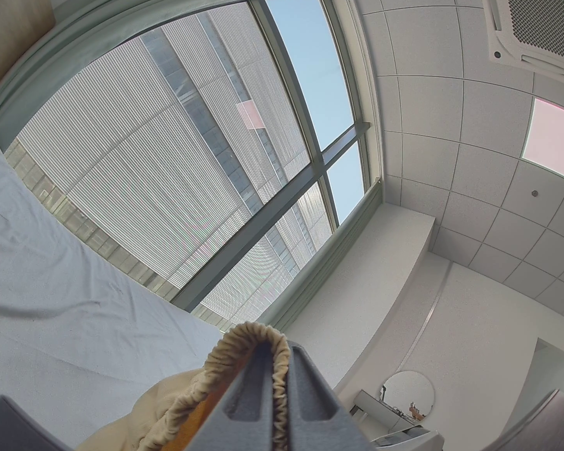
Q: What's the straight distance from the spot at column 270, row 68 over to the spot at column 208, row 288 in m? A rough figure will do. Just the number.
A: 1.6
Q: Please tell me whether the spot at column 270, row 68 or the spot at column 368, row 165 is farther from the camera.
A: spot at column 368, row 165
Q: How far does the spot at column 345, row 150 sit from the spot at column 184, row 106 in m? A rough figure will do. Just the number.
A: 1.5
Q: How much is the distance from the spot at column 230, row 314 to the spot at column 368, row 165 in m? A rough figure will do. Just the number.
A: 2.4
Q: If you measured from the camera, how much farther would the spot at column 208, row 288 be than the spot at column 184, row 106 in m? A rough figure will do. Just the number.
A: 0.3
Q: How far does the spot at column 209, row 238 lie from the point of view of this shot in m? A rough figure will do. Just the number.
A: 1.3
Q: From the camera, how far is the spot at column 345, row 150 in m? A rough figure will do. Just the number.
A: 1.9
